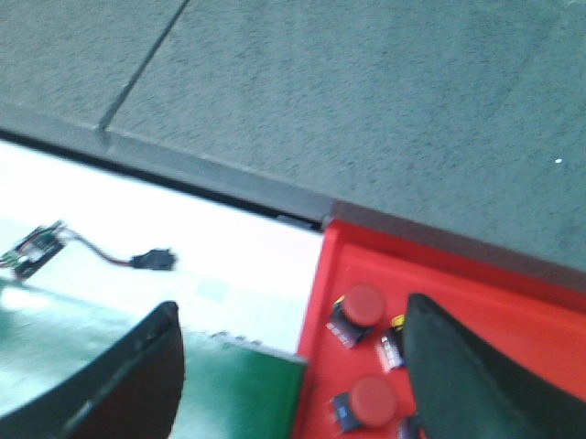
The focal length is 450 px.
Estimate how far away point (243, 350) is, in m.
0.362
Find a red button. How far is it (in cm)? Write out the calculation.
Position in the image: (363, 304)
Edges: (345, 295), (383, 314)
Apparent size = sqrt((383 - 345)^2 + (314 - 295)^2) = 42 px
True size ≈ 3.5 cm
Distance = focal length * true size / apparent size = 450 * 3.5 / 42 = 37.5 cm
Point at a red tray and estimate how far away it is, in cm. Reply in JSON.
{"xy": [532, 319], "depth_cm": 48.1}
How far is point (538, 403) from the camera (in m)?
0.068
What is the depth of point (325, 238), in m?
0.470
